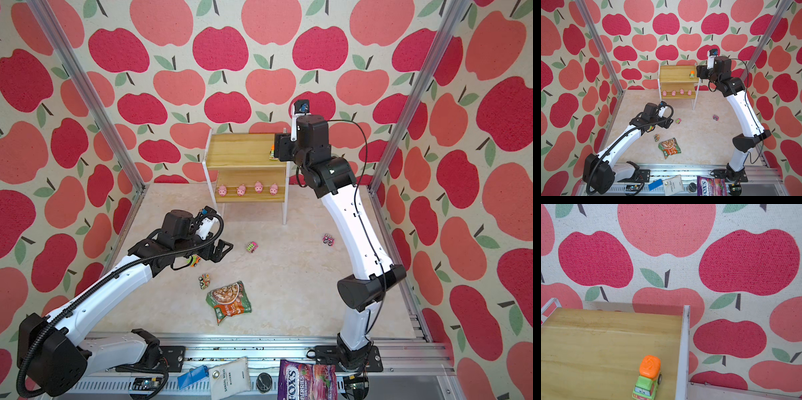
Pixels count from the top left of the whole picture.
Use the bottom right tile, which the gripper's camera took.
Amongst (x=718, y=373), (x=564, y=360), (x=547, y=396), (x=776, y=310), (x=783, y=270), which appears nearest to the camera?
(x=547, y=396)

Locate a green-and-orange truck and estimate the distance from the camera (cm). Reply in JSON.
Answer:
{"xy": [648, 379], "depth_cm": 22.4}

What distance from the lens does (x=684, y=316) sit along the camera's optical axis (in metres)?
0.317

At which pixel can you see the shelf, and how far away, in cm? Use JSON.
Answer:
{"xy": [679, 368], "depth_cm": 24.2}

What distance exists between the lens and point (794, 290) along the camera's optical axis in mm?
402

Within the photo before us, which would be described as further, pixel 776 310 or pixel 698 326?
pixel 698 326

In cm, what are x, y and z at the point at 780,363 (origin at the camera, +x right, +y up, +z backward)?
(30.0, -16.1, -52.7)

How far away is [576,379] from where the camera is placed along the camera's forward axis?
255 mm

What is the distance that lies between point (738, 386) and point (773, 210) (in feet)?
1.634

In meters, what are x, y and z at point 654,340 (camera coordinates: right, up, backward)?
(-0.029, -0.062, -0.310)

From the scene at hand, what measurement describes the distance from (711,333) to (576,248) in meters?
0.395

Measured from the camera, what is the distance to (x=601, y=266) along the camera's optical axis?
42.7cm

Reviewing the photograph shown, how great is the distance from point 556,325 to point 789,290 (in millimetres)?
481

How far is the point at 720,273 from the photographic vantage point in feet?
1.326

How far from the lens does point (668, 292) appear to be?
445mm

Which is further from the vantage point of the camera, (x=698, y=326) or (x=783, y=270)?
(x=698, y=326)

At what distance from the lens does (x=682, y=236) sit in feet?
1.215

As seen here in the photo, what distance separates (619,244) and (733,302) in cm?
28.8

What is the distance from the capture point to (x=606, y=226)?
0.373 m
